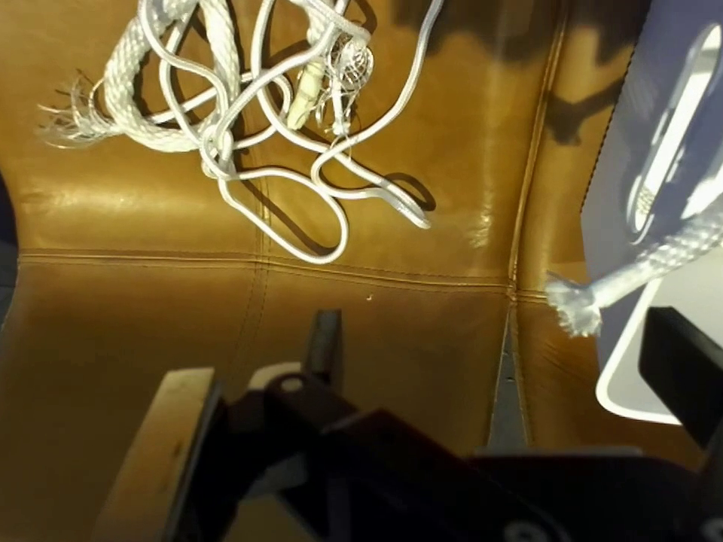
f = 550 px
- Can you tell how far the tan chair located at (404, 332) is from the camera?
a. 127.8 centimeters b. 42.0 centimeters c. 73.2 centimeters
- b
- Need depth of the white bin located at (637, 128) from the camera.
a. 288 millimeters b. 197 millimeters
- a
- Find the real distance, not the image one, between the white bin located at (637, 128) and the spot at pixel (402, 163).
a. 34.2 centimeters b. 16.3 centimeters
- b
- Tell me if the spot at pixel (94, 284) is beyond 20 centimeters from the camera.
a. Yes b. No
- a
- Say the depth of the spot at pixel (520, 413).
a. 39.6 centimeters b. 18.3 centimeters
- a
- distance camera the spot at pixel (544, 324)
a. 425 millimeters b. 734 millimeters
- a
